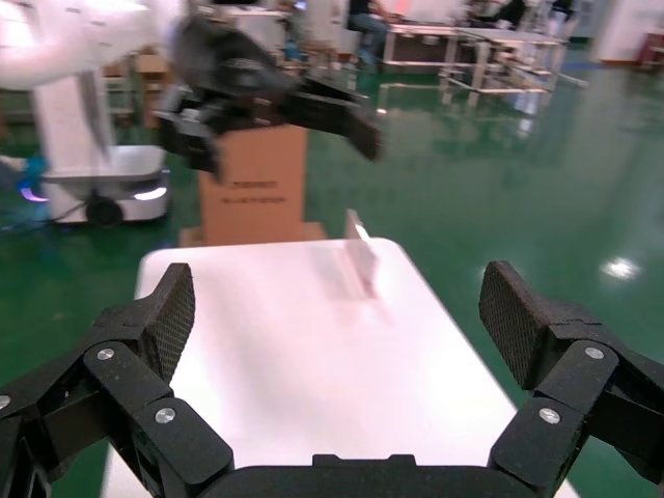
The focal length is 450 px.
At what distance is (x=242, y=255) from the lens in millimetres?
927

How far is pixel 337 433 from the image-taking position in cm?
59.7

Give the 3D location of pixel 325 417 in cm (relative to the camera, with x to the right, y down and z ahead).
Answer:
(-1.0, 23.1, 61.6)

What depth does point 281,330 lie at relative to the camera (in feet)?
2.47

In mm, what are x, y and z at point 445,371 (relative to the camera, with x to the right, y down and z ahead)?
(174, 189, 701)

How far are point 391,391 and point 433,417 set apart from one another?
0.220 ft

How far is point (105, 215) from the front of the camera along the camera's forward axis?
2325 millimetres

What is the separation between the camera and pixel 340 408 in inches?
24.86

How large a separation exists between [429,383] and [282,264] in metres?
0.38

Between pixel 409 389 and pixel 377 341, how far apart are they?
0.336 feet

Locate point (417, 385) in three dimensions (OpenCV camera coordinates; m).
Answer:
(0.126, 0.203, 0.676)

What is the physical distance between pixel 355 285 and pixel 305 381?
0.829ft

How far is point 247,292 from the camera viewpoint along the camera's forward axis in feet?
2.73

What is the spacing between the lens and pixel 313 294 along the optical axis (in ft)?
2.75

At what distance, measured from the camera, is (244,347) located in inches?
28.06

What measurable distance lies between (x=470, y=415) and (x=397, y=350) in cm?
14.7

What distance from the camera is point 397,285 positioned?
87.6cm

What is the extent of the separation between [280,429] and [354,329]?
0.23m
